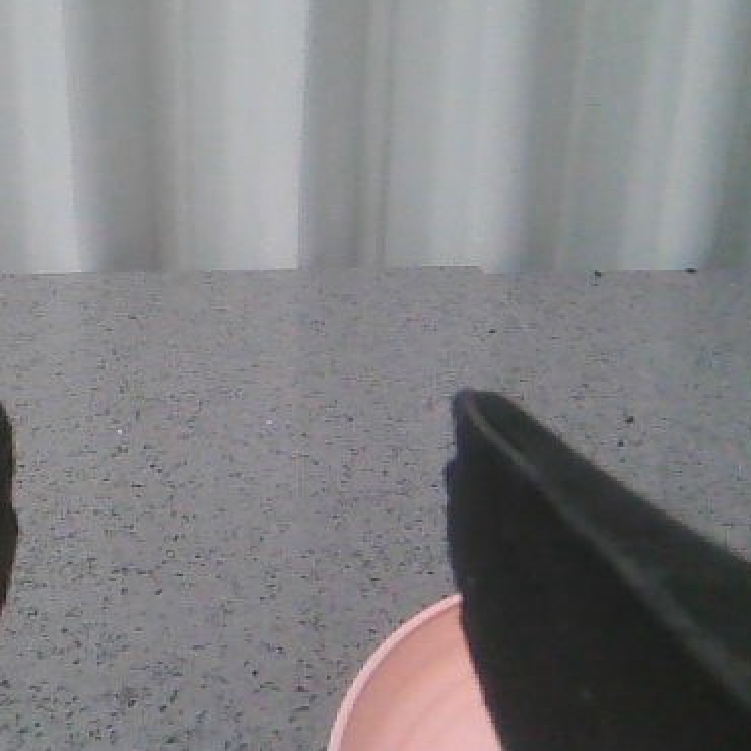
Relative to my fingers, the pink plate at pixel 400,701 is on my right.
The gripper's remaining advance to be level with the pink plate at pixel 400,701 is 5.9 in.
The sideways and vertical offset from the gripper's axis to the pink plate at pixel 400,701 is 2.3 in to the right and 7.2 in down.
